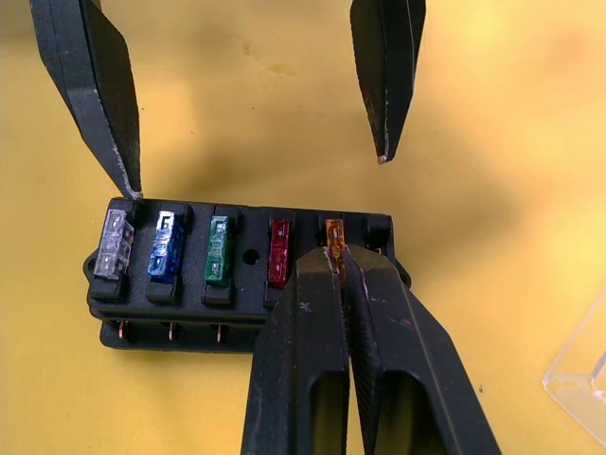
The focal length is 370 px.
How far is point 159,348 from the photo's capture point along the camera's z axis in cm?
11.0

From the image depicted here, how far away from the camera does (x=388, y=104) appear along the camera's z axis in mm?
112

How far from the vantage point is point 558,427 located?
0.391 ft

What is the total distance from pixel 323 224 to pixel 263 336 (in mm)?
60

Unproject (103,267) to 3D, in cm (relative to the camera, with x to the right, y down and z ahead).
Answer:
(-5.3, 1.2, 9.8)

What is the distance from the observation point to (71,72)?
9.3 centimetres

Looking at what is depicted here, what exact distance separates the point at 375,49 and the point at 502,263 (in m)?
0.094

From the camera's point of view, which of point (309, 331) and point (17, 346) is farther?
point (17, 346)

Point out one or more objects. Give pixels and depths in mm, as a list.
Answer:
- tiny orange blade fuse [333, 233]: 110 mm

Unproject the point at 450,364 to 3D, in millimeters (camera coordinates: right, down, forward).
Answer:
(25, 23, 61)

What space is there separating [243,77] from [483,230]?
0.124 meters

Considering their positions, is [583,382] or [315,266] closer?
[315,266]

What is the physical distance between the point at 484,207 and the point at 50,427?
0.557 feet

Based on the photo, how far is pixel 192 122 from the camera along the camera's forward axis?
0.521 feet

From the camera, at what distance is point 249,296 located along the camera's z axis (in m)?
0.106

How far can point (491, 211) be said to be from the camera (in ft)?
0.504

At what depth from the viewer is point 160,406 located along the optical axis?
11.3 centimetres

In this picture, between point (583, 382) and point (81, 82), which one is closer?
point (81, 82)
